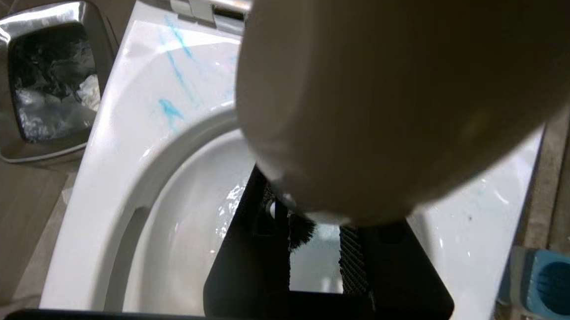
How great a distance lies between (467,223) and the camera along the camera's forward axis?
0.919ft

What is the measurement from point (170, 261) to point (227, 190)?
0.344ft

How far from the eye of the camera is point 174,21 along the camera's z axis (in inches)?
12.10

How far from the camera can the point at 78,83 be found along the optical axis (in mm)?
524

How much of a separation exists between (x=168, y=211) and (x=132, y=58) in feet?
0.53

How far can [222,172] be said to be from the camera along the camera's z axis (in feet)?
1.26

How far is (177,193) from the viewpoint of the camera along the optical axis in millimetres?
354

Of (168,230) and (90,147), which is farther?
(168,230)

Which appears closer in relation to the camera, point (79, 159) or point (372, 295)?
point (372, 295)

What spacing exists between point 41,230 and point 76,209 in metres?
0.54

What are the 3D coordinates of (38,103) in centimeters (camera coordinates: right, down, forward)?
(-36.0, -8.2, 45.8)

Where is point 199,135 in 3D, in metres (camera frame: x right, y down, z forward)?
(-0.085, -0.025, 0.316)

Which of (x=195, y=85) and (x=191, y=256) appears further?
(x=191, y=256)

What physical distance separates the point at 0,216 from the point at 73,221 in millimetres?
456

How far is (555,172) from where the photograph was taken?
2.125 ft

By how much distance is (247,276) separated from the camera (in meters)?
0.07

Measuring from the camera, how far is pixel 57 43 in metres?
0.48

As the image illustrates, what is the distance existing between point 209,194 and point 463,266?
27.3 cm

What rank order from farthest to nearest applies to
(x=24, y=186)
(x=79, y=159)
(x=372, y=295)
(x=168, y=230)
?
1. (x=24, y=186)
2. (x=79, y=159)
3. (x=168, y=230)
4. (x=372, y=295)

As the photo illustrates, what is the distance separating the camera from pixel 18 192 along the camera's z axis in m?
0.60

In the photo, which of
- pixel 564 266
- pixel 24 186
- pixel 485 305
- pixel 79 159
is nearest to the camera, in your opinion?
pixel 485 305

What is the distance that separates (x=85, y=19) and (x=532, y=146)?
0.56 metres

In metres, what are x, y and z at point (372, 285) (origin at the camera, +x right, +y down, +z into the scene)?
(0.020, 0.029, 0.074)
